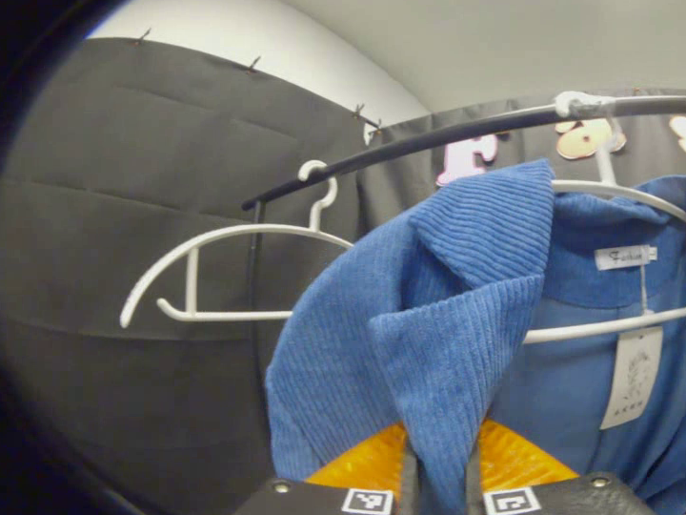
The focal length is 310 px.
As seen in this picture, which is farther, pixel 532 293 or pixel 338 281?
pixel 338 281

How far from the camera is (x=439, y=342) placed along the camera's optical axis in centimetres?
9.9

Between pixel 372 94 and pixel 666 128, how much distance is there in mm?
1916

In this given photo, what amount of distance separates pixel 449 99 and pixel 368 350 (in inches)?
123.02

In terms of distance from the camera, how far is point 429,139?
0.25m

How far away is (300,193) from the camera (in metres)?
1.08

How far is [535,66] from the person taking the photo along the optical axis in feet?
5.47

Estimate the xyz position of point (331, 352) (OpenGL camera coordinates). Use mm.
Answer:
(-7, -45, -124)

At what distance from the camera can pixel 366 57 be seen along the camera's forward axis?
194.9cm

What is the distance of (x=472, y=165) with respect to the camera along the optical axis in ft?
3.11

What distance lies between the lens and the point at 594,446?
12.3cm

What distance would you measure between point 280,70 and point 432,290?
1.73 metres

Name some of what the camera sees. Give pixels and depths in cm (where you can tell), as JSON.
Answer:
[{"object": "blue jacket", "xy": [433, 333], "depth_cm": 10.1}, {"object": "paper tag", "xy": [629, 376], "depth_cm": 12.1}, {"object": "black rail", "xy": [491, 123], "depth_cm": 20.5}, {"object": "white hanger", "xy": [612, 190]}]

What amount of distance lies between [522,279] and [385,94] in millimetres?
2472

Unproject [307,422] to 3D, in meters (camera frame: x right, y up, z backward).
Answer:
(-0.022, -0.082, -0.119)

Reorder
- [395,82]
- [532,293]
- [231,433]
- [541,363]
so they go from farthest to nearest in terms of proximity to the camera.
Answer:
[395,82] → [231,433] → [541,363] → [532,293]

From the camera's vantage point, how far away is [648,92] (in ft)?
1.68

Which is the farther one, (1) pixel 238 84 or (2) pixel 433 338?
(1) pixel 238 84
